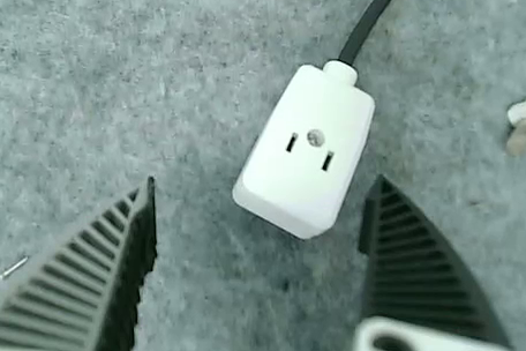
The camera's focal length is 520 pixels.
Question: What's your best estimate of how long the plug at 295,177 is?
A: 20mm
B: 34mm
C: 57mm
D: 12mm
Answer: C

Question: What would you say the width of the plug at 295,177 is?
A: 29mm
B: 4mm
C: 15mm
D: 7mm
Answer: A

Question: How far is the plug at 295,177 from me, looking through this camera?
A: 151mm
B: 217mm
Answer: A

